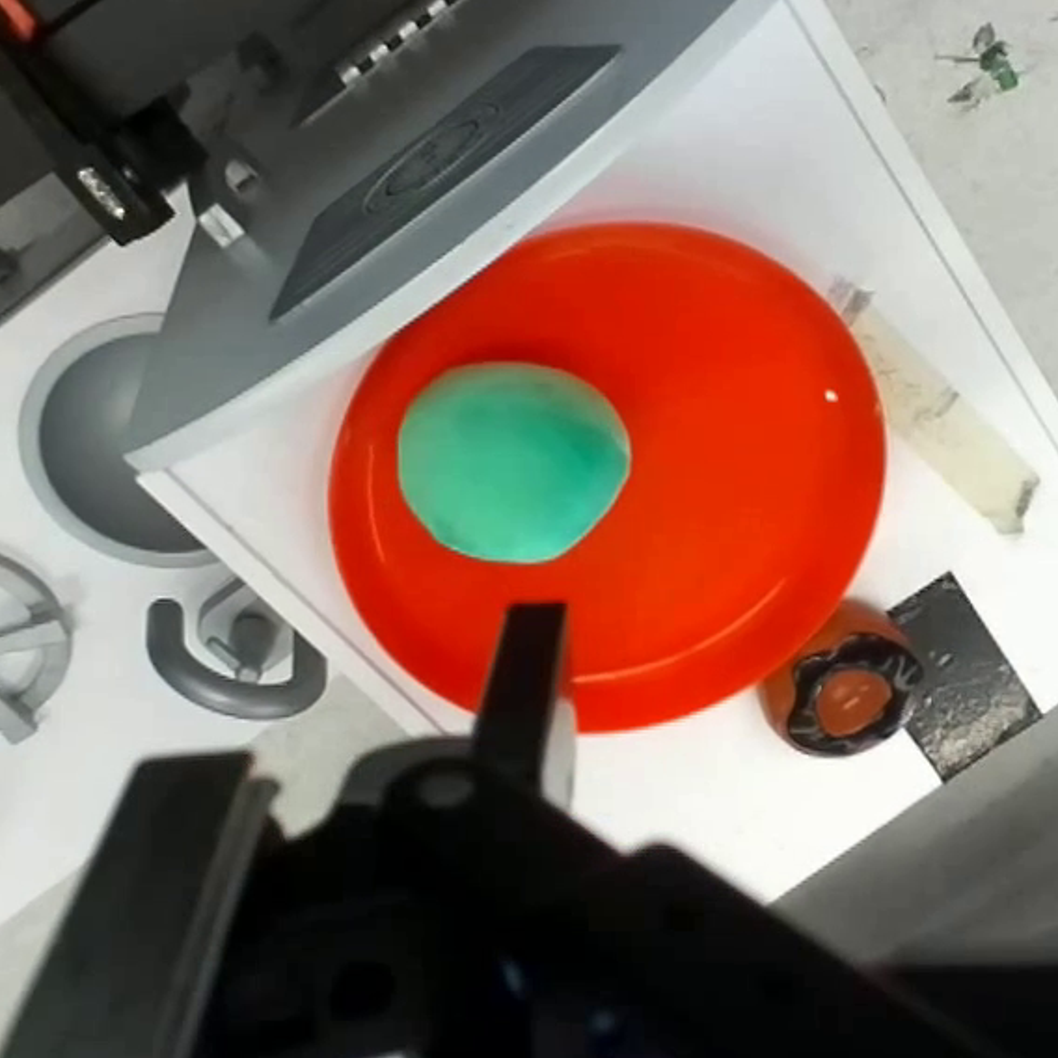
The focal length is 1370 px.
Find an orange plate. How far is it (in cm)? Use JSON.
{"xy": [753, 451], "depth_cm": 46.4}
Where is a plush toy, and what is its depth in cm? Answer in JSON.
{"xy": [511, 464], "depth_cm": 39.0}
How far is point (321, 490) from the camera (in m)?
0.442
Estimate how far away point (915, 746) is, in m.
0.540
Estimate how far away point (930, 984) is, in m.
0.093
